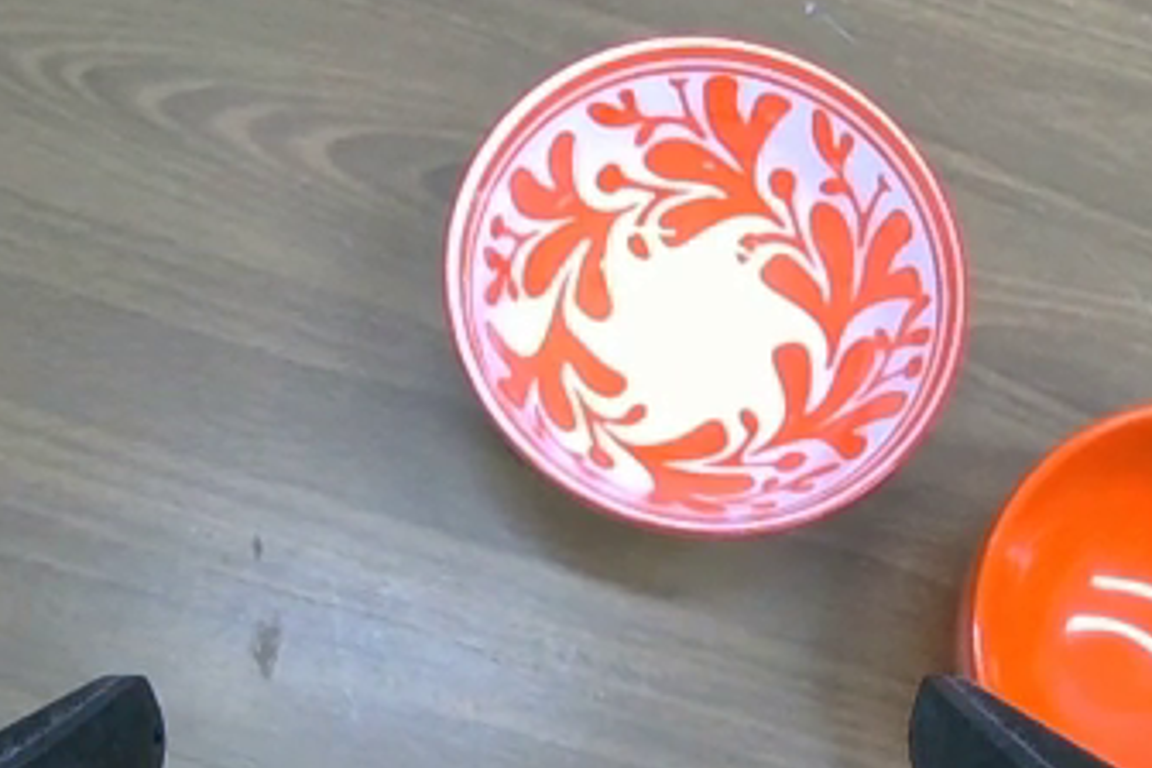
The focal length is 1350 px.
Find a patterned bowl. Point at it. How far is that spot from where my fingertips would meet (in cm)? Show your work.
Where the fingertips would meet: at (530, 713), depth ~ 14.9 cm
Patterned bowl: at (708, 286), depth ~ 33.6 cm
Ahead = object depth - fingertip depth = 33.6 - 14.9 = 18.7 cm
Right of the fingertips ~ 3.6 cm
Down from the fingertips ~ -8.3 cm
Straight-line distance = sqrt(ahead**2 + right**2 + down**2) = sqrt(18.7**2 + 3.6**2 + (-8.3)**2) = 20.8 cm
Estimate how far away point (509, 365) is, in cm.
30.7
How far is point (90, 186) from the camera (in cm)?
34.4
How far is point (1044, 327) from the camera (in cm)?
35.9
